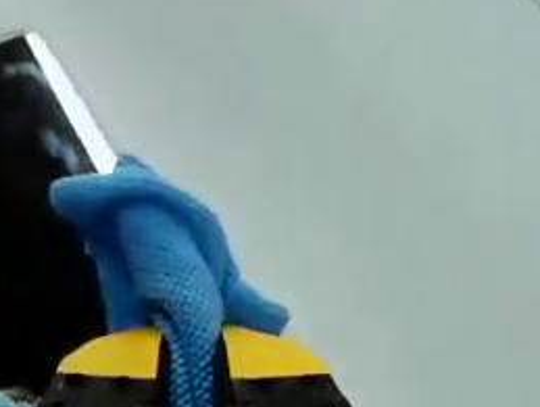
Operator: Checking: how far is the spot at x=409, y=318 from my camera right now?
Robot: 6.2 inches
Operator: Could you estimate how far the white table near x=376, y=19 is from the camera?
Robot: 8.3 inches
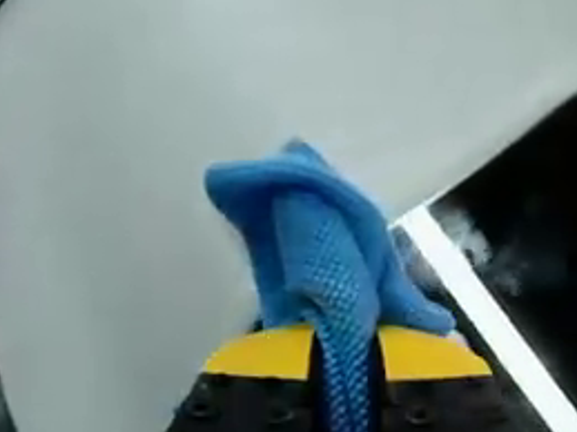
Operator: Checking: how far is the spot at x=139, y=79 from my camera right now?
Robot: 7.9 inches
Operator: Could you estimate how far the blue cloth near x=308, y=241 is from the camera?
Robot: 4.7 inches
